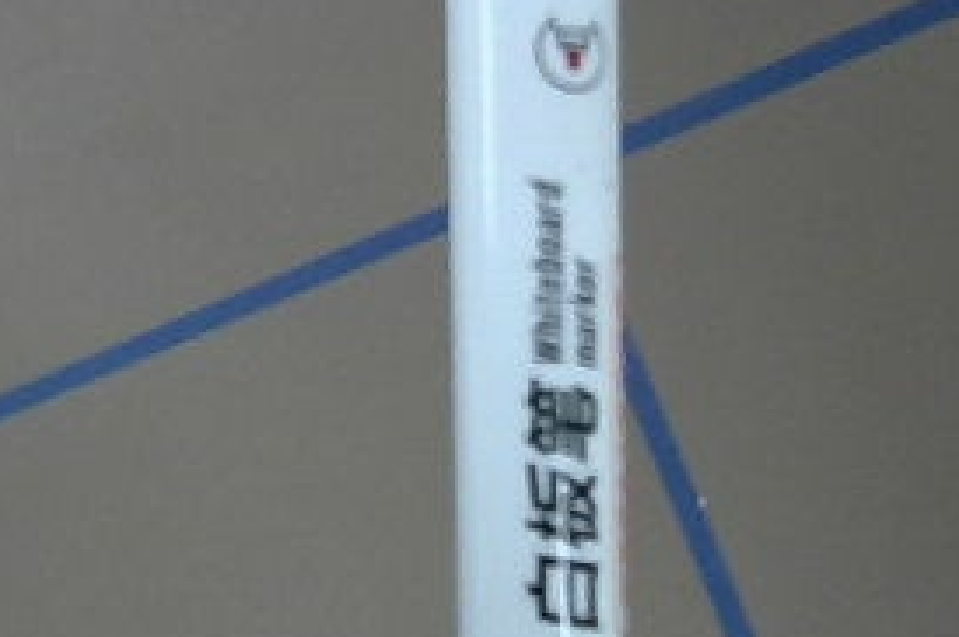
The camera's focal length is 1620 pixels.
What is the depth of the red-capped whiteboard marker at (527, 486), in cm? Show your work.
True size ≈ 1.4 cm
Edges: (459, 487), (620, 485)
Size in pixels = sqrt((620 - 459)^2 + (487 - 485)^2) = 161 px
Distance from the camera = focal length * true size / size in pixels = 1620 * 1.4 / 161 = 14.1 cm
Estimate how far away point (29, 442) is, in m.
0.656
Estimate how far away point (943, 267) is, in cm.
53.6
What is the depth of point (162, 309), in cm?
63.2
